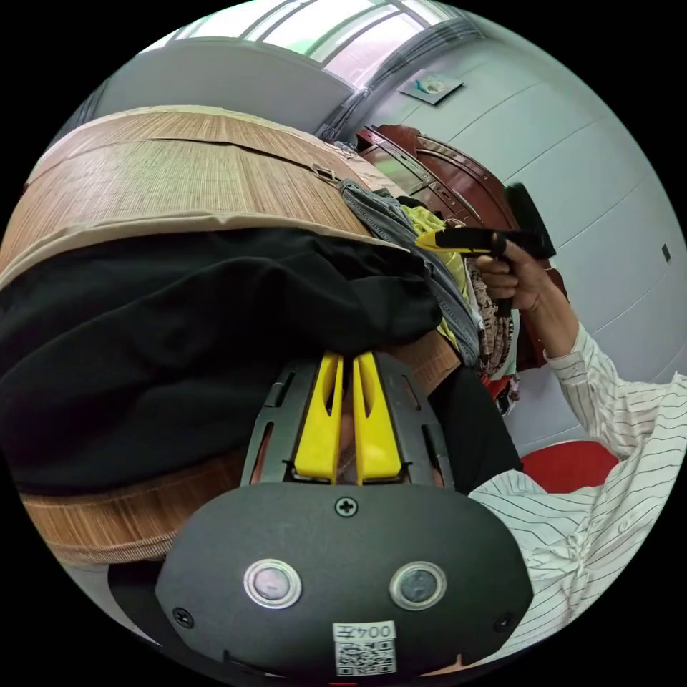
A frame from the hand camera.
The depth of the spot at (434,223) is 567 millimeters.
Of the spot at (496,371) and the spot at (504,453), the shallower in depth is the spot at (504,453).
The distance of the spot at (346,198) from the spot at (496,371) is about 844 millimeters.
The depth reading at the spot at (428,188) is 1089 millimeters.
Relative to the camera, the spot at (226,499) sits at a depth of 43 millimeters.
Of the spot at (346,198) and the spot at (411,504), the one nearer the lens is the spot at (411,504).
